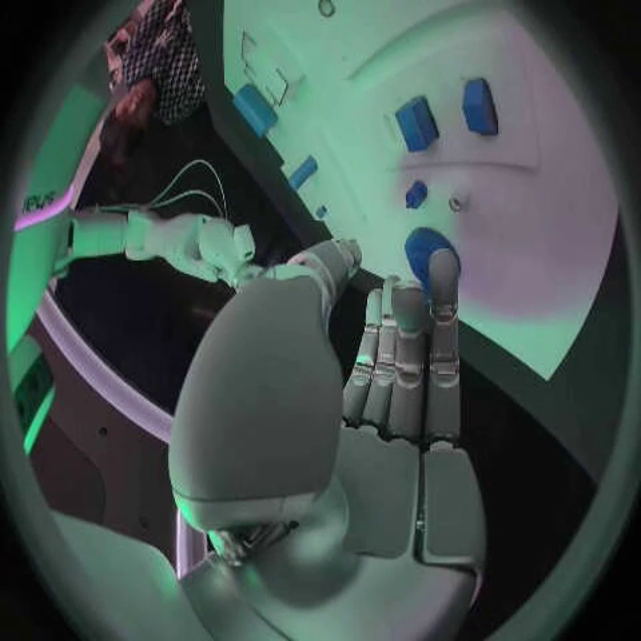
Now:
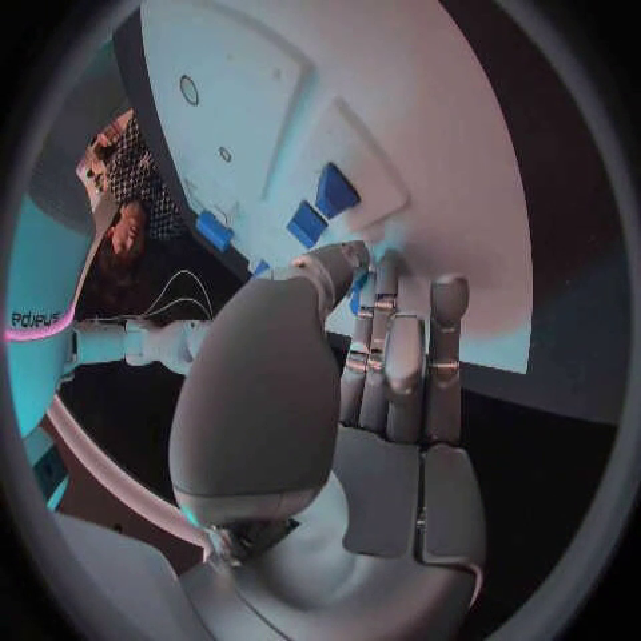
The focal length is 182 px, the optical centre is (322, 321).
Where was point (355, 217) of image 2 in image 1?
[480, 147]
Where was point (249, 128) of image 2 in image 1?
out of view
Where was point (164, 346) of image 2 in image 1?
[170, 240]
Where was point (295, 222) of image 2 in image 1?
[412, 113]
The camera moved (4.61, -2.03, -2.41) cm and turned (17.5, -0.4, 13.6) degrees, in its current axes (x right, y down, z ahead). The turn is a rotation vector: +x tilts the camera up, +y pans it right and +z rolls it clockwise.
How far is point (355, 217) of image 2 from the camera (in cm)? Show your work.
Match in image 1: (480, 147)
Lens distortion: too large to triangulate
Estimated depth ≈ 10.3 cm
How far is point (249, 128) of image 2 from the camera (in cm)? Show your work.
Match in image 1: out of view, so can't triangulate
Estimated depth ≈ 8.5 cm
